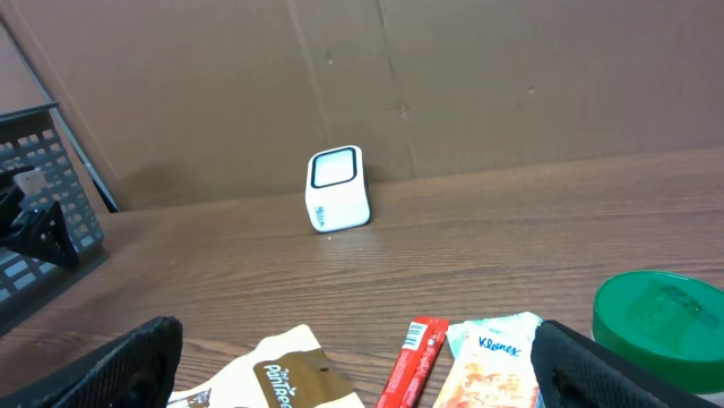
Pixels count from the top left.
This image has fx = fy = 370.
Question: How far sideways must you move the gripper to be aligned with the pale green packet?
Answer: Right 113 mm.

